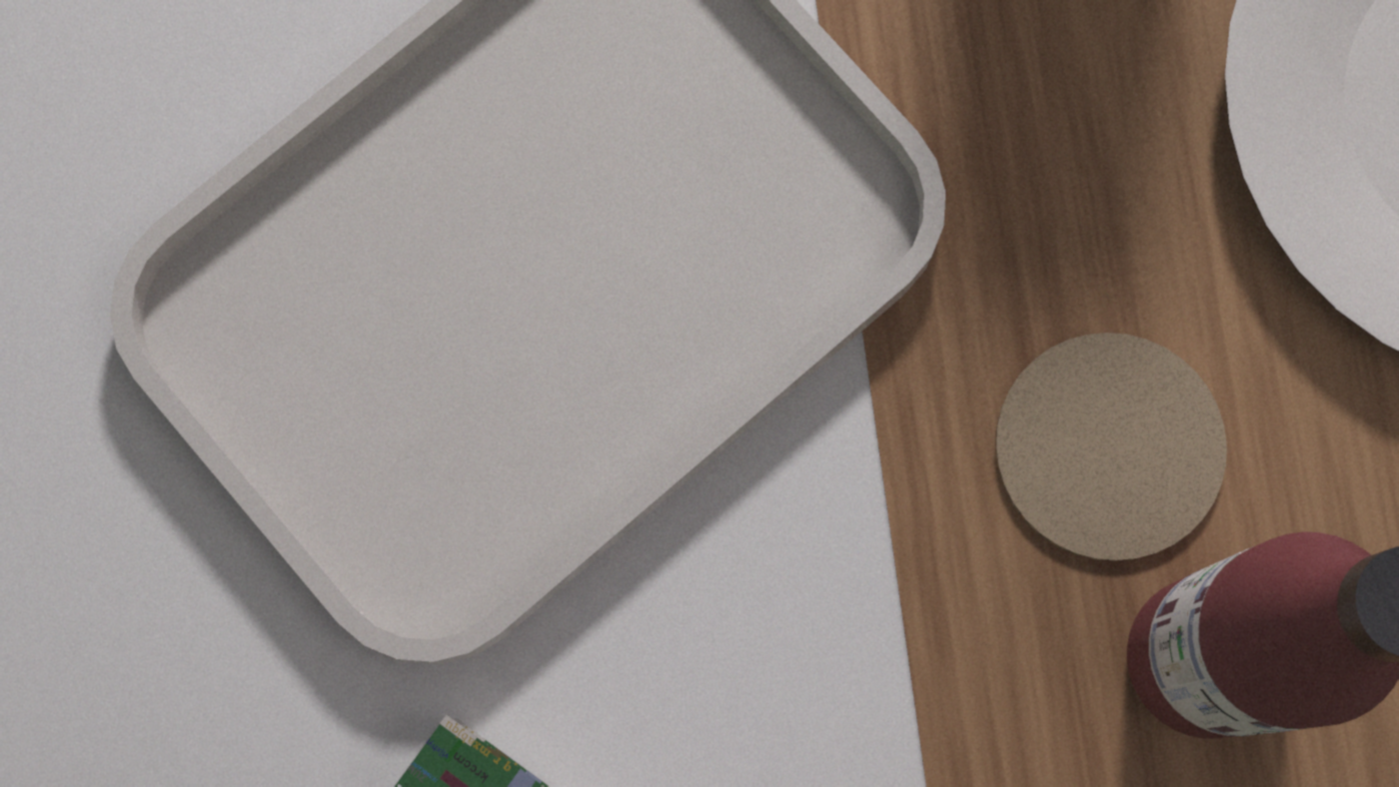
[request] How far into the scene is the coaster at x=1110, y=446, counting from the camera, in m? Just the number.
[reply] 0.807
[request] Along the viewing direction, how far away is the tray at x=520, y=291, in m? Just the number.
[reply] 0.818
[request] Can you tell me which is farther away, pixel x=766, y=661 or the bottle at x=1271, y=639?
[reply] pixel x=766, y=661
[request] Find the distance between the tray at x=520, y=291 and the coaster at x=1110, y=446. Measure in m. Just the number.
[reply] 0.231
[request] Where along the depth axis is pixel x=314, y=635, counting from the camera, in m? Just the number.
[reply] 0.798
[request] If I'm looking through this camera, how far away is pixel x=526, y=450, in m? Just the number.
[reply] 0.807
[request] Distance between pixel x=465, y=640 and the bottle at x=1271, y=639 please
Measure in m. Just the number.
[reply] 0.292
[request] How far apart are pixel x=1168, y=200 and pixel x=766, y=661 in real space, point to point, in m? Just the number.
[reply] 0.236
